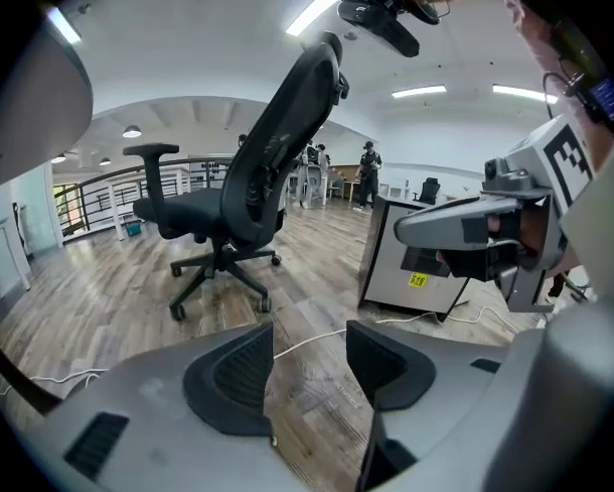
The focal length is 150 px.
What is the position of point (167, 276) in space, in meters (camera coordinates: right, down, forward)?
(-0.855, 0.184, 0.727)

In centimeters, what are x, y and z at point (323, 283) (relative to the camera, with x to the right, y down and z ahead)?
(9.2, 20.8, 81.8)

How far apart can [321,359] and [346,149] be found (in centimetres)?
559.8

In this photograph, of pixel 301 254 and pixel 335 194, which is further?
pixel 335 194

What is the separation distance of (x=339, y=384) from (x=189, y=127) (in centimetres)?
512.3

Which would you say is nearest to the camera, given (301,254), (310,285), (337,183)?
(310,285)

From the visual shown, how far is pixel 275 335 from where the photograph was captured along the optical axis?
1.668 ft

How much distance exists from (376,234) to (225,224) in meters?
0.49

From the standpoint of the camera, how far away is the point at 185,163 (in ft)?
7.04

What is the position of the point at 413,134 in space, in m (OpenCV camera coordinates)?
(3.065, -3.242, 3.298)

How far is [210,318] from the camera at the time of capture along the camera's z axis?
53.4 cm

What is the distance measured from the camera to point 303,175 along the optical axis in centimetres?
279.5

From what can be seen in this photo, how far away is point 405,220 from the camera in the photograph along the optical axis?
0.385 feet

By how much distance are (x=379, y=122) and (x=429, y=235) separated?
591.2 centimetres

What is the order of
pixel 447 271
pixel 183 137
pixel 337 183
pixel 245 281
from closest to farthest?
pixel 447 271
pixel 245 281
pixel 183 137
pixel 337 183

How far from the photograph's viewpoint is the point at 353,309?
0.65 meters

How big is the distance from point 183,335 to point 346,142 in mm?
5782

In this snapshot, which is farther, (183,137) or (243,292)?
(183,137)

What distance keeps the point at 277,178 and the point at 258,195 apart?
9.4 centimetres

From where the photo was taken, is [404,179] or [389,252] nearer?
[389,252]

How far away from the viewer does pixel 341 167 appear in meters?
5.10

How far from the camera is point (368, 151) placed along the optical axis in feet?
10.35

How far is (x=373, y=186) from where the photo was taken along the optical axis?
11.447 feet
